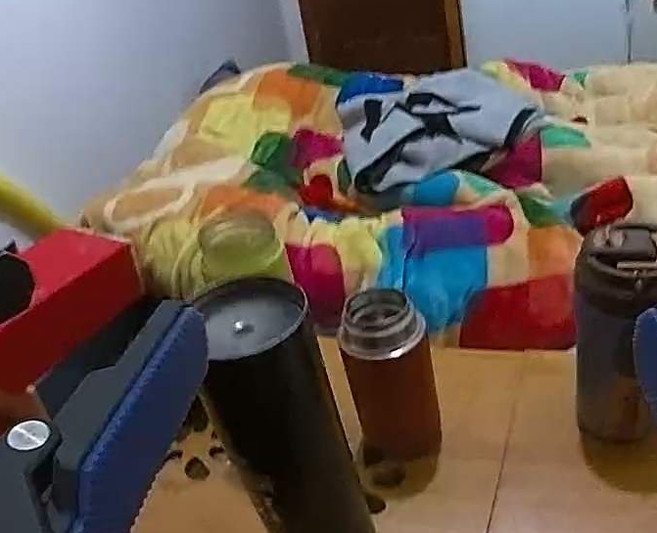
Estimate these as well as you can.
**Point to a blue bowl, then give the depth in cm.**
not in this picture

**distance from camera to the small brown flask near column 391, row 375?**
39.4 cm

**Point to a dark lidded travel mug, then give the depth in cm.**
column 621, row 335, 34.6 cm

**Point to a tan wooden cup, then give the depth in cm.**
can't see any tan wooden cup

